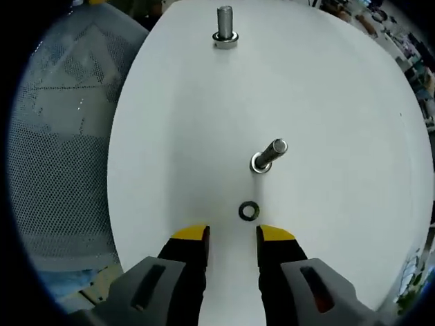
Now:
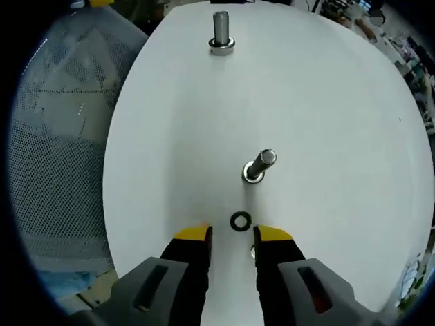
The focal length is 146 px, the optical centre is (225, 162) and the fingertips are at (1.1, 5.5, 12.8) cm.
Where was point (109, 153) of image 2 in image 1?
[113, 149]
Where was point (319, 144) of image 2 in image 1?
[323, 137]
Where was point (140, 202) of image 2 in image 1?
[142, 198]
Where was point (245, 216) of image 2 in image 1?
[253, 205]
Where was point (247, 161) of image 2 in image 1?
[254, 153]
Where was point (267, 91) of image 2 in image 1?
[271, 84]
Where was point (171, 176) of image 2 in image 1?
[174, 170]
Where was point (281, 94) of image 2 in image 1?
[285, 87]
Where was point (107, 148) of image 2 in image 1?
[111, 143]
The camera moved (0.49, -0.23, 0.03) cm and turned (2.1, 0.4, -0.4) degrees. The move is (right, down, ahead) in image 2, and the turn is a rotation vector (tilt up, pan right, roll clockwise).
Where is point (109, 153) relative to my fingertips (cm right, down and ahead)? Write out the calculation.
Same point in image 1: (113, 149)
Lens distortion: too large to triangulate
Estimated depth ~ 14.5 cm
Right of the camera ~ -15.1 cm
Down from the camera ~ -1.1 cm
Offset = (right, down, depth) - fingertips = (-15.1, -1.1, 14.5) - (1.1, 5.5, 12.8) = (-16.2, -6.6, 1.7) cm
Would closing now pinch that exact spot? no
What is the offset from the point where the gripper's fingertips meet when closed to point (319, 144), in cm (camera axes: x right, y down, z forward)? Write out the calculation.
Same point in image 1: (323, 137)
Lens distortion: too large to triangulate
Estimated depth ~ 14.7 cm
Right of the camera ~ 11.1 cm
Down from the camera ~ -2.2 cm
Offset = (right, down, depth) - fingertips = (11.1, -2.2, 14.7) - (1.1, 5.5, 12.8) = (10.0, -7.7, 1.9) cm
Would closing now pinch that exact spot? no
